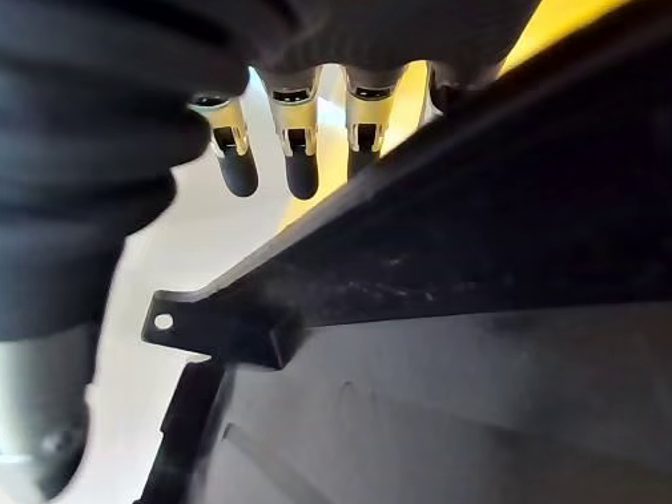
Input: Depth estimate for point [441, 468], please. Answer in centimetres. Number only.
Output: 12.0
Input: Depth estimate for point [149, 103], please. Answer in centimetres. Number only.
Output: 7.1
Input: Depth estimate for point [147, 115], please. Answer in centimetres. Number only.
Output: 7.3
Input: Depth estimate for point [563, 258], please. Answer in centimetres. Number only.
Output: 9.5
Input: Depth estimate for point [423, 452], please. Answer in centimetres. Number only.
Output: 12.9
